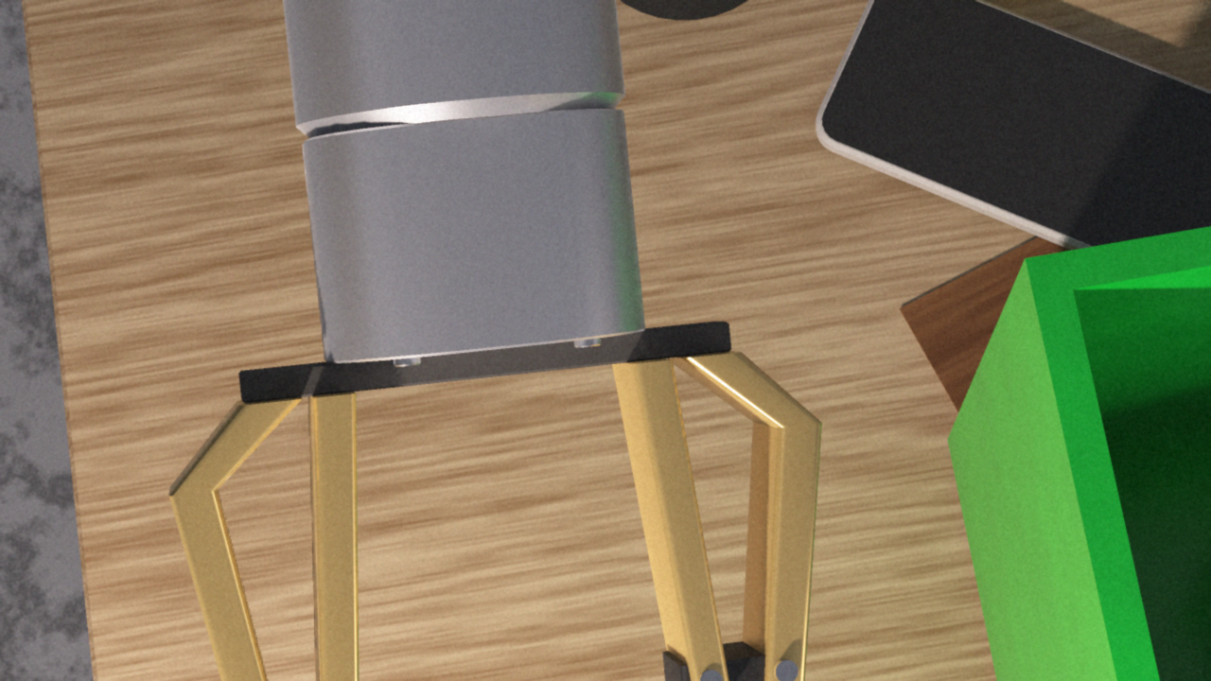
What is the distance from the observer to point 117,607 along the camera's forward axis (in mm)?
833

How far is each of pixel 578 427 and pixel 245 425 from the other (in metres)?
0.39

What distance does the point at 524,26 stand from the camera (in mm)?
446

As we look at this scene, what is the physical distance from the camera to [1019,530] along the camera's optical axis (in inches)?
27.79

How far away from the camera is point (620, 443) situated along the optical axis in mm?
839

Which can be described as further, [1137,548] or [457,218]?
[1137,548]

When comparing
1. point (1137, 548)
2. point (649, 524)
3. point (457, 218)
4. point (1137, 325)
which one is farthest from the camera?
point (1137, 548)

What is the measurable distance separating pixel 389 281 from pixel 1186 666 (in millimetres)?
442

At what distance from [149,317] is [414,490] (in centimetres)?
11.3

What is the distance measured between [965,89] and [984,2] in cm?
3.3

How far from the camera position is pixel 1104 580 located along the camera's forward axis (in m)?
0.60

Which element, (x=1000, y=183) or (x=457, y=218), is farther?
(x=1000, y=183)

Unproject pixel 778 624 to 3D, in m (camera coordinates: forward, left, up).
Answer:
(0.474, -0.033, -0.055)

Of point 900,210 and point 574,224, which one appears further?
point 900,210

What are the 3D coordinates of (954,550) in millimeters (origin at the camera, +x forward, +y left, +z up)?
(825, -117, -71)

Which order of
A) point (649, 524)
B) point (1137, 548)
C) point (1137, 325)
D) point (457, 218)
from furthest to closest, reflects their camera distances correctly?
point (1137, 548), point (1137, 325), point (649, 524), point (457, 218)

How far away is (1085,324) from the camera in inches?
25.85

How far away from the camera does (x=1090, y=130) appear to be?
33.40 inches

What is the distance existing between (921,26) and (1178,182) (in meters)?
0.10

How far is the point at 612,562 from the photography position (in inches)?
32.63

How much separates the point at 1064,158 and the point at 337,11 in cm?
44.9

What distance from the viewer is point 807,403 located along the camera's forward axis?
83.9 centimetres

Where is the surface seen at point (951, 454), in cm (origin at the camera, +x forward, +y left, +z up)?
(82.8, -11.7, -3.9)
